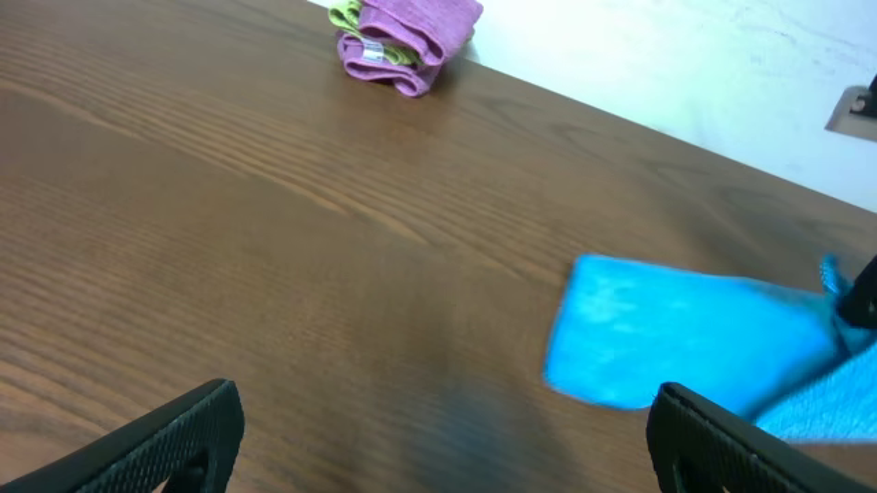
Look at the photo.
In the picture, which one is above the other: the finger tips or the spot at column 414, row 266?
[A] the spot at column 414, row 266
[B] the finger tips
A
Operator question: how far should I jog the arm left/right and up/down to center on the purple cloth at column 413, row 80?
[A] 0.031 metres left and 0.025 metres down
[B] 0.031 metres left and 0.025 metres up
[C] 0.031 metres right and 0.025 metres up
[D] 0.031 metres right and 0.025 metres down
B
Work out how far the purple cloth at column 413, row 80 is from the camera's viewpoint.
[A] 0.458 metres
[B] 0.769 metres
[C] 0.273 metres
A
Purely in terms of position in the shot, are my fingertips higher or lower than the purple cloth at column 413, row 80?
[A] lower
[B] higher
A
